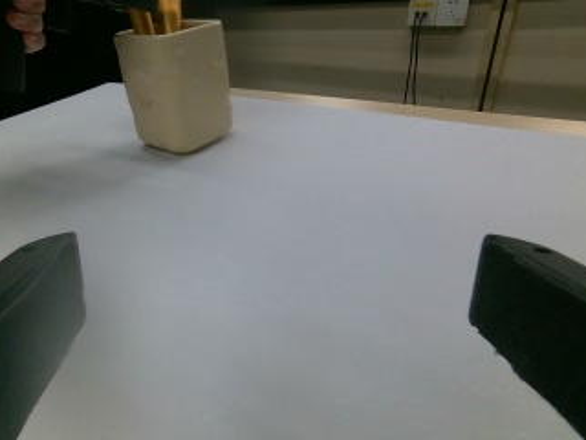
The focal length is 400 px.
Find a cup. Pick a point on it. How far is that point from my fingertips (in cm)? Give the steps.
Where the fingertips would meet: at (270, 242), depth ≈ 11.2 cm
Cup: at (178, 87), depth ≈ 34.6 cm
Ahead = object depth - fingertip depth = 34.6 - 11.2 = 23.4 cm
Right of the fingertips ≈ -6.2 cm
Down from the fingertips ≈ -12.1 cm
Straight-line distance = √(ahead² + right² + down²) = √(23.4² + (-6.2)² + (-12.1)²) = 27.1 cm
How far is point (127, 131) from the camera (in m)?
0.46
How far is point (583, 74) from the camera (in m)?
1.14
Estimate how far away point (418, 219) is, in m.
0.26
